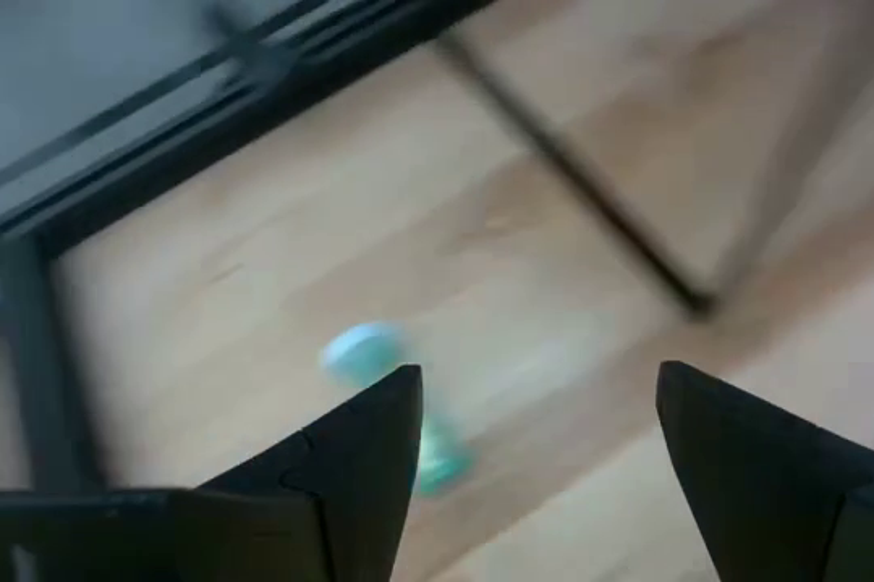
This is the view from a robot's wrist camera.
The fingertips would draw level with the teal-green medicine bottle at (361, 356) after a forward move of 8 centimetres.
Measured left/right from the fingertips, the teal-green medicine bottle at (361, 356) sits 6 centimetres to the left.
